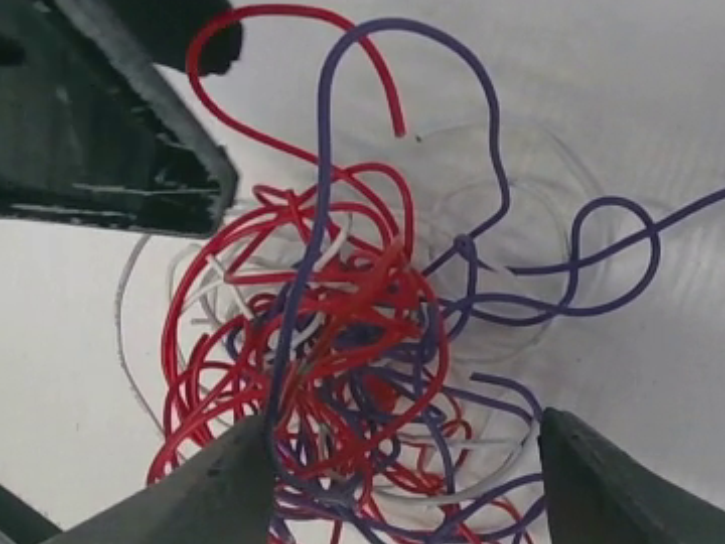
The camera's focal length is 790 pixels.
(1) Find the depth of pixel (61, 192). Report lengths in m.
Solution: 0.113 meters
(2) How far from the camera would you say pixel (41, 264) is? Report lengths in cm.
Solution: 28.9 centimeters
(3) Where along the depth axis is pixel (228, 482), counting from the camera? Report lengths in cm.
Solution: 11.2 centimeters
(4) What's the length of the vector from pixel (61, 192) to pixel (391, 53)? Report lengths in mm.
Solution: 127 millimeters
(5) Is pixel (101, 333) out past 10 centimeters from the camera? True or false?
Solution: true
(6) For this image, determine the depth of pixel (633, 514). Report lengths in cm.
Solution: 8.9 centimeters
